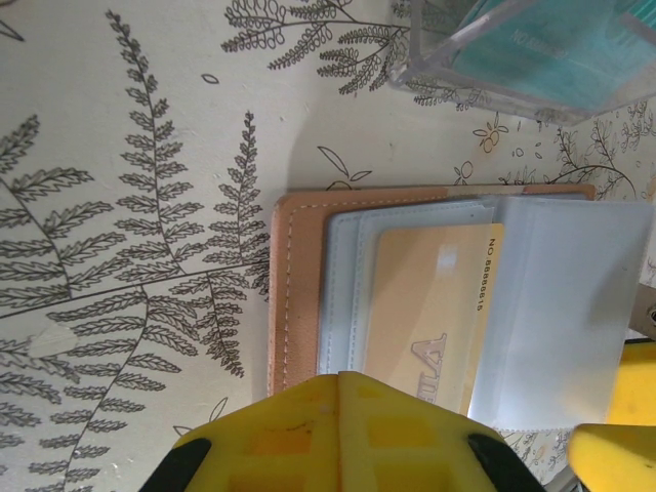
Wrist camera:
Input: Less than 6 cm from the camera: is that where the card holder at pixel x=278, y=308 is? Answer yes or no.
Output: No.
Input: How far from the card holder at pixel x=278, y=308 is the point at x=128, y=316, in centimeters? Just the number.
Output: 3.1
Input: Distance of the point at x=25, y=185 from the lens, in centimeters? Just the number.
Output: 6.5
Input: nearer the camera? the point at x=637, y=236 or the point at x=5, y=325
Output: point at x=5, y=325
